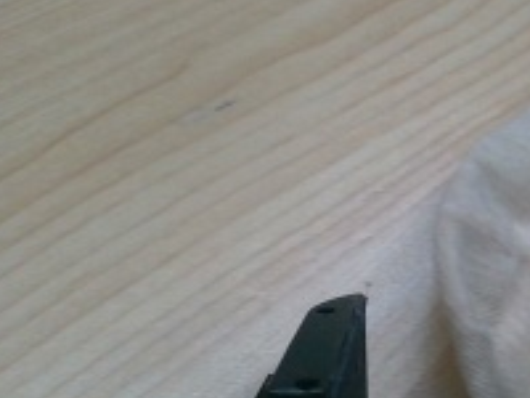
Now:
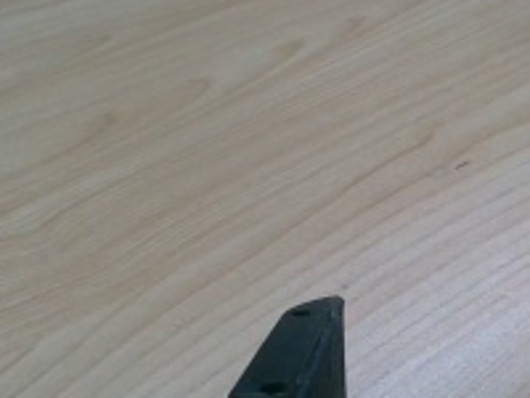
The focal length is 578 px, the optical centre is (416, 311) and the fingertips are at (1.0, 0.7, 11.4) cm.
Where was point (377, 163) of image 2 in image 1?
[104, 105]
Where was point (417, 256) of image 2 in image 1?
[138, 243]
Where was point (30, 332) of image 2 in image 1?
out of view
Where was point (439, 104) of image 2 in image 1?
[207, 18]
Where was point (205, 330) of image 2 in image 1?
out of view
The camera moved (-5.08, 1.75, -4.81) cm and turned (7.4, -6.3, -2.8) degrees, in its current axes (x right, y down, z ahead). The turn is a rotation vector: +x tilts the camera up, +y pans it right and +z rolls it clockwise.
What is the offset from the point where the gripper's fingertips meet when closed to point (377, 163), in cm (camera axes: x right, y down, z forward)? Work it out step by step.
In image 1: (104, 105)
Lens distortion: small
Corrected for the turn = (104, 105) rotated by (-7.4, 6.3, 2.8) degrees = (199, 182)
Parallax in x = 199 - 377 = -178 px
Pixels from centre = 199 - 416 = -217 px
Depth = (focal length * move right - pixels from centre * move ahead) / parallax = (578 * (-5.08) - (-217) * (-4.81)) / (-178) = (-2936.24 - 1043.77) / (-178) = -3980.01 / (-178) = 22.4 cm
Right of the camera = (x - centre x) * depth / focal length = (377 - 416) * 22.4 / 578 = -1.5 cm
Down from the camera = (y - centre y) * depth / focal length = (163 - 311) * 22.4 / 578 = -5.7 cm
From the fingertips = (right, down, depth) - fingertips = (-1.5, -5.7, 22.4) - (1.0, 0.7, 11.4) = (-2.5, -6.4, 11.0) cm
Would the fingertips close on that exact spot? no
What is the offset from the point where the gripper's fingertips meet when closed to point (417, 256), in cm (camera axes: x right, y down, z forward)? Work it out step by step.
In image 1: (138, 243)
Lens distortion: small
Corrected for the turn = (138, 243) rotated by (-7.4, 6.3, 2.8) degrees = (216, 308)
Parallax in x = 216 - 417 = -201 px
Pixels from centre = 216 - 416 = -200 px
Depth = (focal length * move right - pixels from centre * move ahead) / parallax = (578 * (-5.08) - (-200) * (-4.81)) / (-201) = (-2936.24 - 962) / (-201) = -3898.24 / (-201) = 19.4 cm
Right of the camera = (x - centre x) * depth / focal length = (417 - 416) * 19.4 / 578 = 0.0 cm
Down from the camera = (y - centre y) * depth / focal length = (256 - 311) * 19.4 / 578 = -1.8 cm
From the fingertips = (right, down, depth) - fingertips = (0.0, -1.8, 19.4) - (1.0, 0.7, 11.4) = (-1.0, -2.5, 8.0) cm
Would the fingertips close on that exact spot? no
